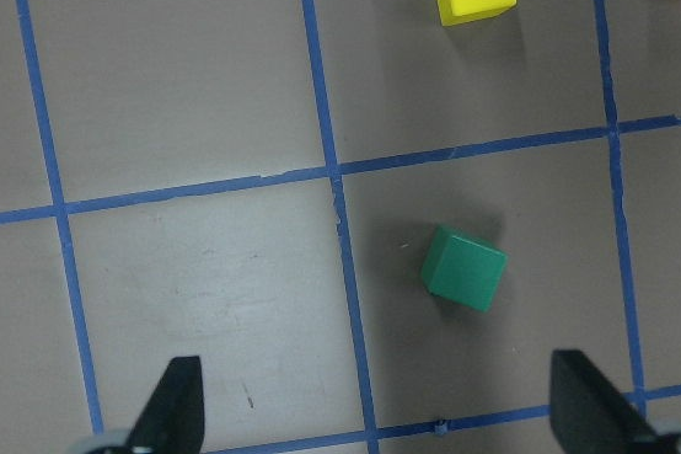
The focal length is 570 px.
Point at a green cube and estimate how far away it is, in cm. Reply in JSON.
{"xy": [462, 268], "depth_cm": 44.6}
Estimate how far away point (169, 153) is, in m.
0.489
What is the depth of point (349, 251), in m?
0.495
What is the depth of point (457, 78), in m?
0.485
